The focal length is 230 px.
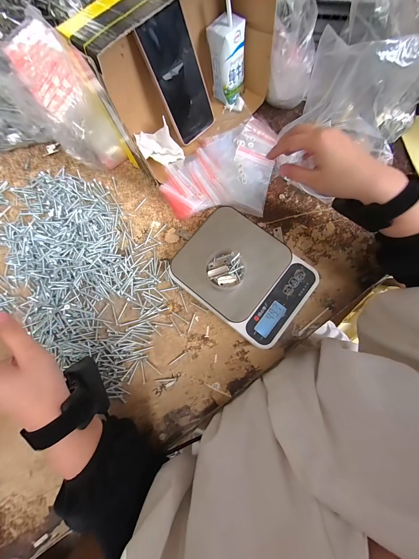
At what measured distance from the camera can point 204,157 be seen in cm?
40.2

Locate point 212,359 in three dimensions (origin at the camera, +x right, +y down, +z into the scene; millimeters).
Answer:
(5, 118, 342)

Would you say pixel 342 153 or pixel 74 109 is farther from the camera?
pixel 74 109

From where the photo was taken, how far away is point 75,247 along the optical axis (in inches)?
14.51

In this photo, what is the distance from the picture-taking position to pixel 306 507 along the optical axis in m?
0.172

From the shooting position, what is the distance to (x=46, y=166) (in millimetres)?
424

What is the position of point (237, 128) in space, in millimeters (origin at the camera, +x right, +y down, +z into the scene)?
(50, -273, 418)

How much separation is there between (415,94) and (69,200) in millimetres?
568

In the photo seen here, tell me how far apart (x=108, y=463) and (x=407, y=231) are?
1.376 feet

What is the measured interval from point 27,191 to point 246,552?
0.553 metres

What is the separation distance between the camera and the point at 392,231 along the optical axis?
28.2 centimetres

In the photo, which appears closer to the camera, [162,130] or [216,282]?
[216,282]

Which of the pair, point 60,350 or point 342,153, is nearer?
point 342,153

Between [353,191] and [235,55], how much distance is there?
30.4 cm

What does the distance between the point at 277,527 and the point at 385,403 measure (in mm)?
134

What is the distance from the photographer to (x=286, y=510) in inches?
7.10

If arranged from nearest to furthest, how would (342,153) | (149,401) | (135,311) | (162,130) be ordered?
(342,153) → (149,401) → (135,311) → (162,130)

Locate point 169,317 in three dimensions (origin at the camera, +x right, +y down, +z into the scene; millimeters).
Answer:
(-62, 59, 356)

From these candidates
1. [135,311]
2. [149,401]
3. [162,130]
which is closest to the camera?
[149,401]

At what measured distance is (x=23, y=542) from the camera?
0.298 metres

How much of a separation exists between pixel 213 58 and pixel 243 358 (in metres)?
0.480

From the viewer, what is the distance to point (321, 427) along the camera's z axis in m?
0.213

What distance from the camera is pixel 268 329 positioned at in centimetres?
33.1
